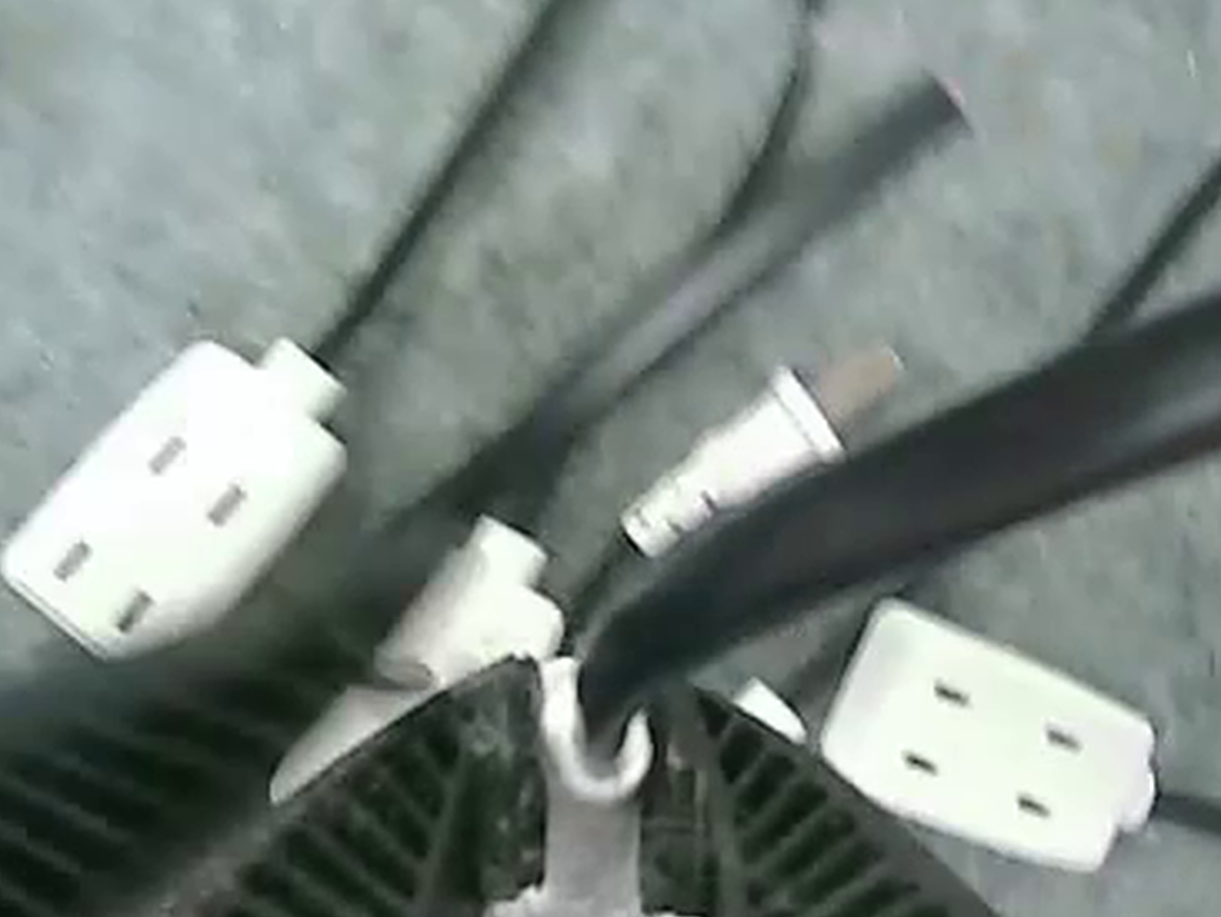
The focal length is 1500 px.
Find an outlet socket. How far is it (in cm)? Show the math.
Position in the image: (175, 495)
Endpoints: (63, 632), (310, 360)
Apparent span = sqrt((310 - 63)^2 + (632 - 360)^2) = 367 px
Physical span ≈ 5.6 cm
Distance from the camera = focal length * physical span / apparent span = 1500 * 5.6 / 367 = 22.9 cm
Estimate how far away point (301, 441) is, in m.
0.237
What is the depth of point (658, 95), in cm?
26.1
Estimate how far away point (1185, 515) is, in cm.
26.9
